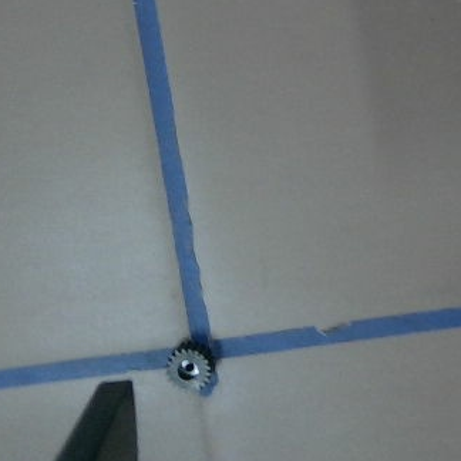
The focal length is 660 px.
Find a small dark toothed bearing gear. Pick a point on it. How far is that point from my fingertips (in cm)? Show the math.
Where the fingertips would meet: at (331, 393), depth ≈ 16.0 cm
Small dark toothed bearing gear: at (189, 367), depth ≈ 31.6 cm
Ahead = object depth - fingertip depth = 31.6 - 16.0 = 15.6 cm
Right of the fingertips ≈ -5.6 cm
Down from the fingertips ≈ 4.4 cm
Straight-line distance = sqrt(ahead^2 + right^2 + down^2) = sqrt(15.6^2 + (-5.6)^2 + 4.4^2) = 17.1 cm
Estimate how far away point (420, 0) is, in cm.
29.2
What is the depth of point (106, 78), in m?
0.30
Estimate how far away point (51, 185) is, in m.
0.31
